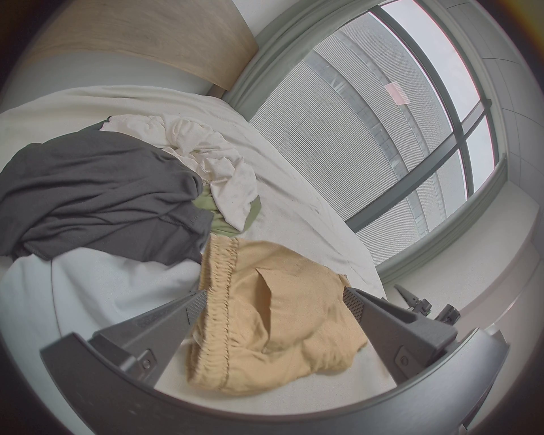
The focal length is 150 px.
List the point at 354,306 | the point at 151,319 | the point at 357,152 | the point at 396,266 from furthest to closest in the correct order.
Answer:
the point at 396,266
the point at 357,152
the point at 354,306
the point at 151,319

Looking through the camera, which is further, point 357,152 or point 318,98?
point 357,152

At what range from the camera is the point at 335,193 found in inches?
50.18

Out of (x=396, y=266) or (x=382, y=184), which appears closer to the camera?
(x=382, y=184)

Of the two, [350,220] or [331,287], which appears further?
[350,220]

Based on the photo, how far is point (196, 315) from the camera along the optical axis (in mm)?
77

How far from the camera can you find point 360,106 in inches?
33.71

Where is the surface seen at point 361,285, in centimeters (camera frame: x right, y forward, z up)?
(41.7, 57.5, -31.4)

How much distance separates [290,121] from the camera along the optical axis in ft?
3.301

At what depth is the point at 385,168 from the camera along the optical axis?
42.68 inches

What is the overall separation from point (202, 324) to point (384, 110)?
154.2cm

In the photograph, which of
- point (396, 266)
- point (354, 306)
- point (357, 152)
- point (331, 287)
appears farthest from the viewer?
point (396, 266)

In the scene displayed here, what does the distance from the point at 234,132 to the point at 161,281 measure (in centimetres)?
63.3

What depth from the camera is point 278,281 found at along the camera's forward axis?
0.666 ft

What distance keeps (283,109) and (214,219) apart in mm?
1123

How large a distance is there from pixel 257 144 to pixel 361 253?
1032 millimetres

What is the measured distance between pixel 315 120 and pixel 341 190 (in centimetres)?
64.5

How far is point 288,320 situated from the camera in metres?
0.168

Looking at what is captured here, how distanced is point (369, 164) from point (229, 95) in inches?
49.30

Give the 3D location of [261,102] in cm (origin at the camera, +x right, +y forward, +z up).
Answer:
(-6.8, 87.0, 81.7)

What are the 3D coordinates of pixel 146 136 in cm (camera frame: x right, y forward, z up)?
(-18.8, 16.0, 12.2)

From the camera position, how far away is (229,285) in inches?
5.82

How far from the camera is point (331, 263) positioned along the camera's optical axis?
46.5cm
